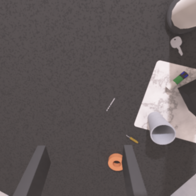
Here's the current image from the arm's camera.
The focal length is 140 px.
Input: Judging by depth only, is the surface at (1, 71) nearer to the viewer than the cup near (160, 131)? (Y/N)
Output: N
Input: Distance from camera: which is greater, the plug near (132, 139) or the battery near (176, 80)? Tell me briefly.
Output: Farther: the plug
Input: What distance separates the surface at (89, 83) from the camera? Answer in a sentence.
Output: I'd say 47.1 centimeters.
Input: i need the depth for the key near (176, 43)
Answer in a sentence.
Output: It's about 39.4 centimeters away.
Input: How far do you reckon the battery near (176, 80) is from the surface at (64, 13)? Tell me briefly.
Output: Estimated: 38.6 centimeters.
